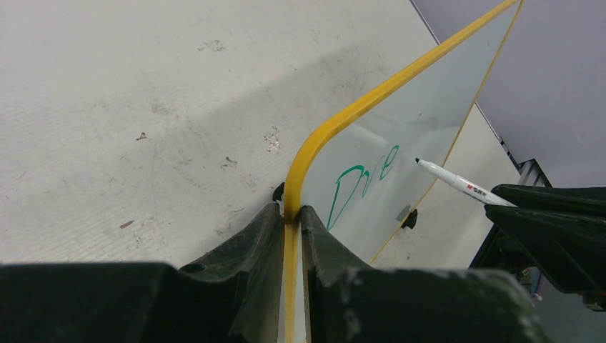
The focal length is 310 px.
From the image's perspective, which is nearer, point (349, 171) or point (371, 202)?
point (349, 171)

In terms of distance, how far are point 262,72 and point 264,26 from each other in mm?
80

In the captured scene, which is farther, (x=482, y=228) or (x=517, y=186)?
(x=482, y=228)

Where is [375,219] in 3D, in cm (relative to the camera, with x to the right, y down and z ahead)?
(7.0, 4.1, 29.3)

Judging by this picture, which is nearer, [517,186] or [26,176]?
[517,186]

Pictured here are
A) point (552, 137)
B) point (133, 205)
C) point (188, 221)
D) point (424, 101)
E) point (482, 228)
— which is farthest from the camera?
point (552, 137)

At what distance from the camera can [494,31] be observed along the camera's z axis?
0.28 metres

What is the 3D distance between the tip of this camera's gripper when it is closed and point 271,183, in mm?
233

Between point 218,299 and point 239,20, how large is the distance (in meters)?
0.46

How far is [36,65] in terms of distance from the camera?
292 millimetres

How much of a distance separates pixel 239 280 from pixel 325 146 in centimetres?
8.6

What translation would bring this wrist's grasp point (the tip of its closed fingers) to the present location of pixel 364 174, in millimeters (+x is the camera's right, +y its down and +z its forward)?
(46, -17, 50)

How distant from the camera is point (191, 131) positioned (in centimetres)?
34.9

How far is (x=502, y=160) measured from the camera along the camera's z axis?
68.6cm

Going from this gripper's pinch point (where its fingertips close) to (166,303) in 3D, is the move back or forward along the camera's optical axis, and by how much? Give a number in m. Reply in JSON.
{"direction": "back", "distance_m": 0.114}

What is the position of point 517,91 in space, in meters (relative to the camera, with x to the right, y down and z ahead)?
(0.491, -0.190, 0.696)

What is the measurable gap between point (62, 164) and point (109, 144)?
43mm

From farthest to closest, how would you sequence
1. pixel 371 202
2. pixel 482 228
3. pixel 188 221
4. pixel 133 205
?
1. pixel 482 228
2. pixel 188 221
3. pixel 133 205
4. pixel 371 202

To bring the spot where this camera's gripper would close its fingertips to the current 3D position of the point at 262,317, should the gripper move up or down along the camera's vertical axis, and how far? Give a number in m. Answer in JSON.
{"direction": "down", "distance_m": 0.023}

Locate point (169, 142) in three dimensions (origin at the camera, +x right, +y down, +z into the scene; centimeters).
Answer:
(-14.2, -3.5, 33.3)

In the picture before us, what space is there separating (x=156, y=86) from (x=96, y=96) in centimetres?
6.0

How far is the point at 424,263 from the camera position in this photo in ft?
1.55

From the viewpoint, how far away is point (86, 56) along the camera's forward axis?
317 mm

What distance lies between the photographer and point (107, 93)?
317 millimetres

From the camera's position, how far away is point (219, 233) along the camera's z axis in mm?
332

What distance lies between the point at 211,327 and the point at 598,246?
25.2 cm

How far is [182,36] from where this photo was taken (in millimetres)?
379
